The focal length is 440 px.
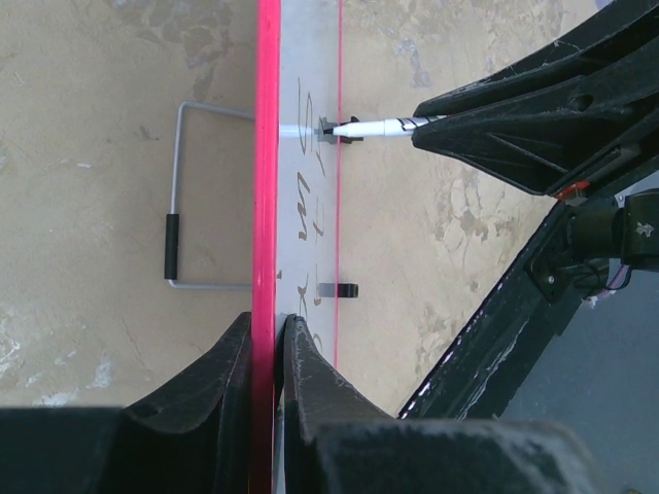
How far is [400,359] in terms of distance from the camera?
47.5 centimetres

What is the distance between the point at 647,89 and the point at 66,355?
14.73 inches

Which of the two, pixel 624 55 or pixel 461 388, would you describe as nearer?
pixel 624 55

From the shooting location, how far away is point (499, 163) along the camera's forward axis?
249 millimetres

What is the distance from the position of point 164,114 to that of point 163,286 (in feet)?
0.460

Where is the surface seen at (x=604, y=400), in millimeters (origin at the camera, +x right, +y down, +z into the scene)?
(387, 217, 648)

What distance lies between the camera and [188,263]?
1.182 feet

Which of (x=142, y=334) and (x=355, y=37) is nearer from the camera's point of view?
(x=142, y=334)

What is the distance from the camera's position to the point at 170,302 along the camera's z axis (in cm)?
35.2

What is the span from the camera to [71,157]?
316mm

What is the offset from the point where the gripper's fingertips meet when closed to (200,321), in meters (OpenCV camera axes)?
(-0.089, 0.037, 0.218)

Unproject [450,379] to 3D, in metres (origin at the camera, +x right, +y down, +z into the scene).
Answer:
(0.135, 0.149, 0.506)

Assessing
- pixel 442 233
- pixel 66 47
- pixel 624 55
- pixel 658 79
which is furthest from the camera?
pixel 442 233

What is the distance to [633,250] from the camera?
19.95 inches

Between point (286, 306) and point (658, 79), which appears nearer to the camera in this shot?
point (286, 306)

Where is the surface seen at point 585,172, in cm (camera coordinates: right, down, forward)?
(12.8, -3.8, 23.2)

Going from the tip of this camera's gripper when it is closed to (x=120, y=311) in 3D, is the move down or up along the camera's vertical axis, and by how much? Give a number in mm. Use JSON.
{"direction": "down", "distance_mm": 25}

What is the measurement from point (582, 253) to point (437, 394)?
10.68 inches

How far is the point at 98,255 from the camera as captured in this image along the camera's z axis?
32.5 cm

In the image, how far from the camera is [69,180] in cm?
31.5

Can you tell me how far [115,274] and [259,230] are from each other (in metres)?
0.261

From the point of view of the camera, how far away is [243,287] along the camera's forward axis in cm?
38.3

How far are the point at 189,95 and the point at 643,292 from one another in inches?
27.83

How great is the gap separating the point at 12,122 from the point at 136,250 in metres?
0.124

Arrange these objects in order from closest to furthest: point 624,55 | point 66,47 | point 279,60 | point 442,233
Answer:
1. point 279,60
2. point 624,55
3. point 66,47
4. point 442,233

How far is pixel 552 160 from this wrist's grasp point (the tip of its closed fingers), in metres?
0.176

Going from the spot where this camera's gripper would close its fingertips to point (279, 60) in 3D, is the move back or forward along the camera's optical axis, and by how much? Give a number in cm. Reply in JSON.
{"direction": "back", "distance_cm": 2.7}
